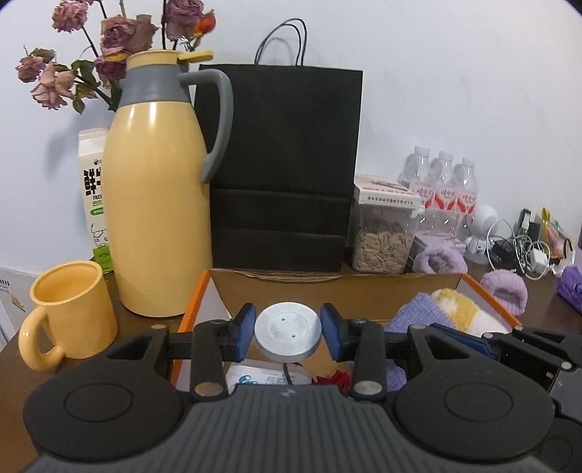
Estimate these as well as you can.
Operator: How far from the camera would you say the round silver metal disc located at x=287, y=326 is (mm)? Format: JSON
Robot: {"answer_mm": 134}
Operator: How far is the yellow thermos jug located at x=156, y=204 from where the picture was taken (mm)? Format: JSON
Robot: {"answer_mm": 251}
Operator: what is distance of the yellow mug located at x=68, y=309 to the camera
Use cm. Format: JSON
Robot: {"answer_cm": 18.8}
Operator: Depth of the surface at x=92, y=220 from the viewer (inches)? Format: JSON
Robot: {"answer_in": 13.1}
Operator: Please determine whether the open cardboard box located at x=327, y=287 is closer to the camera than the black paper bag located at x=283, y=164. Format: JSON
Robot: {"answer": true}
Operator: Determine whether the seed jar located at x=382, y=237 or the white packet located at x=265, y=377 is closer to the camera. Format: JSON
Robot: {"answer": "white packet"}
